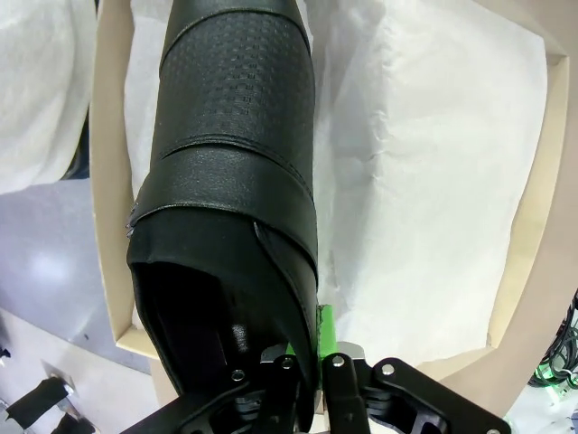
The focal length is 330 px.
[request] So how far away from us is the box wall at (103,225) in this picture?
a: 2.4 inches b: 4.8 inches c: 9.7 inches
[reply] c
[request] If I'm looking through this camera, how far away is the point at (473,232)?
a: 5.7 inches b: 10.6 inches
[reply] b
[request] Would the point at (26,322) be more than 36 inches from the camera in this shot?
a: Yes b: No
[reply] a
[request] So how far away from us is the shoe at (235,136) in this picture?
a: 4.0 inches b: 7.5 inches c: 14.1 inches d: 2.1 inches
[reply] a
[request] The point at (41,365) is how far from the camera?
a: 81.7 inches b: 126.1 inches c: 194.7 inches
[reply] a
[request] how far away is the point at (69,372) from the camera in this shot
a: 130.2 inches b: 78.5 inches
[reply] b
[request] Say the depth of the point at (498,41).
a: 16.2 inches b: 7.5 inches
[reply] b
